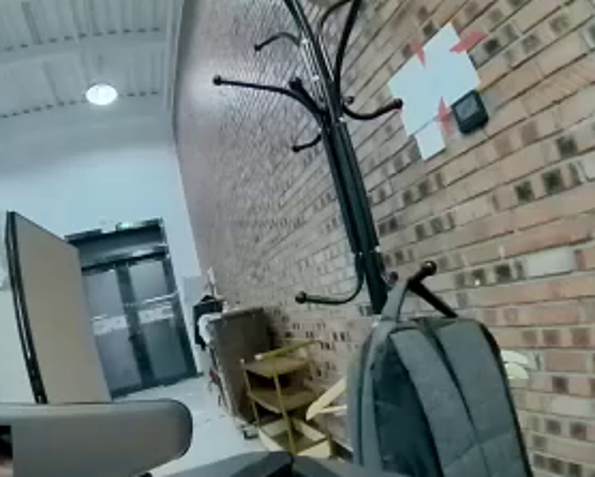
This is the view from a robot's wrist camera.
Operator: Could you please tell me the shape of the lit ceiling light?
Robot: Round
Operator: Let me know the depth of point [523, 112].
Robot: Around 0.65 meters.
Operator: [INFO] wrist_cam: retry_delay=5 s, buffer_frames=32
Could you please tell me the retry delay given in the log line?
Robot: 5 s
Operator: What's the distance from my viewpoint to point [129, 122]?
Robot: 5.54 meters.
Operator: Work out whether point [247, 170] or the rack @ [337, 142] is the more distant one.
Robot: Farther: point [247, 170]
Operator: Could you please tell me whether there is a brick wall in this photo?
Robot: Yes, there is a brick wall in the photo.
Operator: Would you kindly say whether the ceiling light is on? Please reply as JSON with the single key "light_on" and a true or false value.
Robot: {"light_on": true}
